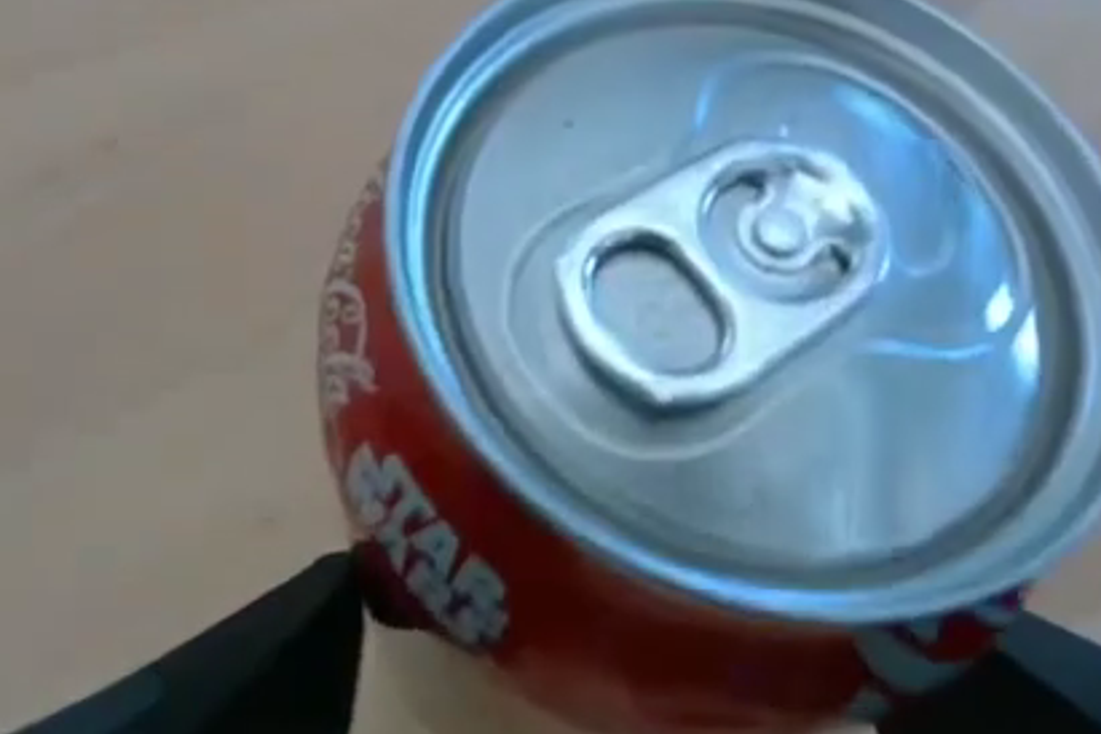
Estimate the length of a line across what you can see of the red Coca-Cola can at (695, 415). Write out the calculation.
Actual span ≈ 8.6 cm
Edge pixels: (531, 698), (932, 11)
Span in the image = √((932 - 531)² + (698 - 11)²) = 795 px
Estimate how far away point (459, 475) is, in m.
0.08
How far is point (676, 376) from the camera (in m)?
0.08
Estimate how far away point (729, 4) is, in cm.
9.5
